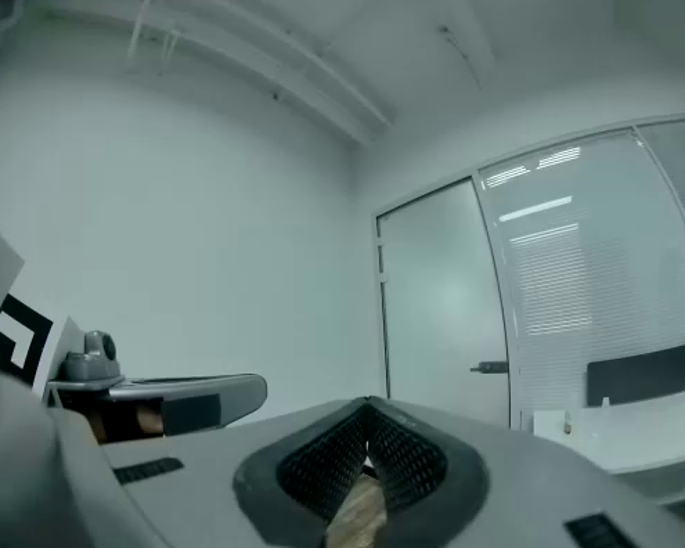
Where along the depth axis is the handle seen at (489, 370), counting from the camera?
Depth: 99.5 centimeters.

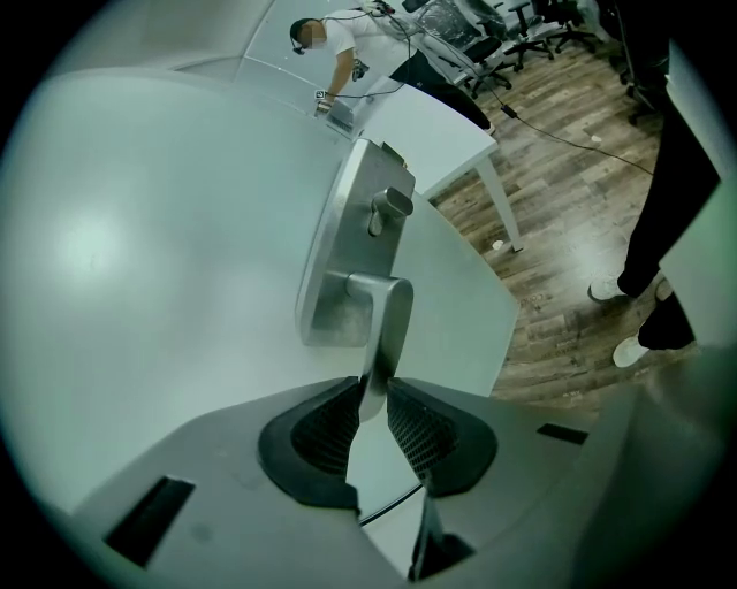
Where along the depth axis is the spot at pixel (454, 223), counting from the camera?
Depth: 118.2 centimeters.

